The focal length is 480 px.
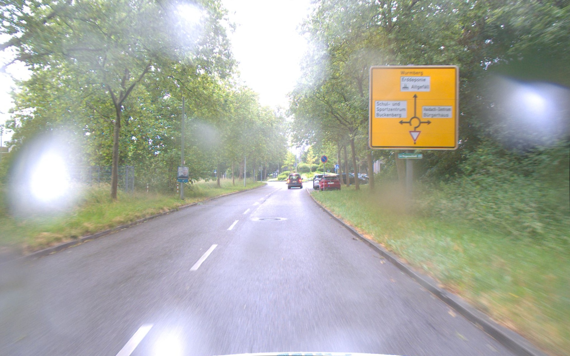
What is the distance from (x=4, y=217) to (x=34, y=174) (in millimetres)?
55052

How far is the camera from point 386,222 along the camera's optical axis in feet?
42.1

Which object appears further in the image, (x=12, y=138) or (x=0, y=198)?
(x=12, y=138)

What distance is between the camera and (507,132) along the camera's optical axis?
17807 mm

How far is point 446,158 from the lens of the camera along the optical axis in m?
24.4

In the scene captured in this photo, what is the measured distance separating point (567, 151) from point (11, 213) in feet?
50.7

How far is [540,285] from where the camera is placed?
5565mm

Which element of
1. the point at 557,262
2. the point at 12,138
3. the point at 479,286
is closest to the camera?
the point at 479,286

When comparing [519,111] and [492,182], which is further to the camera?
[519,111]

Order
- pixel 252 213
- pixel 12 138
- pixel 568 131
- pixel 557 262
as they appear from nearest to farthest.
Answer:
pixel 557 262, pixel 568 131, pixel 252 213, pixel 12 138

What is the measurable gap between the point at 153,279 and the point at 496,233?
7.46 meters

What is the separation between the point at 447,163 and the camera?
24.3 m

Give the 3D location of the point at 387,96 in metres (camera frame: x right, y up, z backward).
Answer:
(3.10, 2.37, -15.17)

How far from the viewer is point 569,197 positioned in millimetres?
10198

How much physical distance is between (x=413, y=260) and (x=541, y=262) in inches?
75.2

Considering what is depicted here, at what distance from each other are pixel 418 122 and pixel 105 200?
46.8 ft

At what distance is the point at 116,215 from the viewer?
50.8 ft

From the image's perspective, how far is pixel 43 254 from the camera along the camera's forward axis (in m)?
9.75

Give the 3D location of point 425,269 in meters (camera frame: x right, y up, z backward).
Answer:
(2.07, -1.38, -7.32)

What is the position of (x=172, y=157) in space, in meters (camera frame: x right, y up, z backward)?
(-7.45, 1.10, -30.47)

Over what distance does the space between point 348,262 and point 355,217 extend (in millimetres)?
6731

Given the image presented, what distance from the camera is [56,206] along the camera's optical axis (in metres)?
17.6

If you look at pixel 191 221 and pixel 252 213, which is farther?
pixel 252 213
